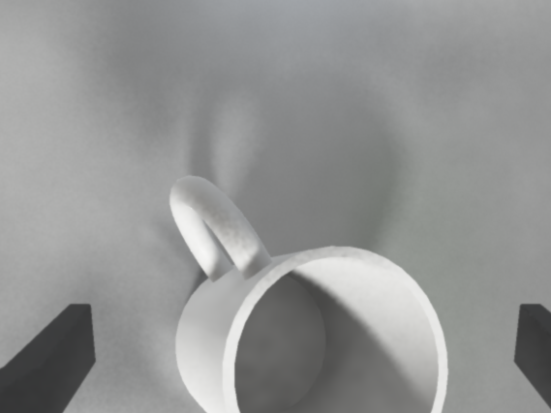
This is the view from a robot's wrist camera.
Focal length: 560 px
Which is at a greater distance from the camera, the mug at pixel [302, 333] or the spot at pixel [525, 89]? The spot at pixel [525, 89].
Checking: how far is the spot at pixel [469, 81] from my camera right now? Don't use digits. Two hundred eighty-nine millimetres.
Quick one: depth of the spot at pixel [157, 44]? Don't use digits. Two hundred forty-two millimetres.
